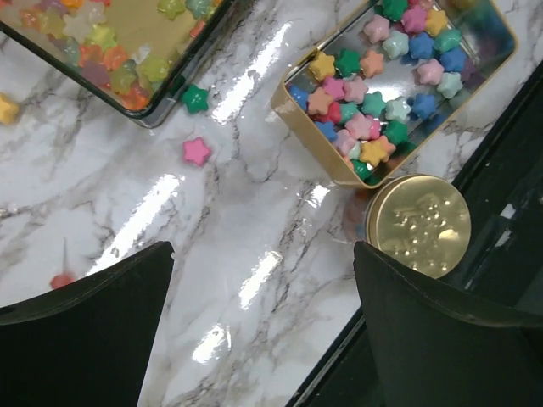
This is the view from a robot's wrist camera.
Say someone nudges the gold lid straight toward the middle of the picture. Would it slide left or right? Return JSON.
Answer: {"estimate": "left"}
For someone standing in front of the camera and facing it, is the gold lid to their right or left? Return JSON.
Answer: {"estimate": "left"}
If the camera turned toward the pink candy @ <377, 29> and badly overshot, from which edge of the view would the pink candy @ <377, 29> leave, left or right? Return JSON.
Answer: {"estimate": "left"}
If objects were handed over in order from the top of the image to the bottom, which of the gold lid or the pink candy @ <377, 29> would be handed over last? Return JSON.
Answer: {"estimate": "the gold lid"}
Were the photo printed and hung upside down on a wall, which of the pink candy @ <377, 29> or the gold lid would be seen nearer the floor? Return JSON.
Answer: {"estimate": "the pink candy"}
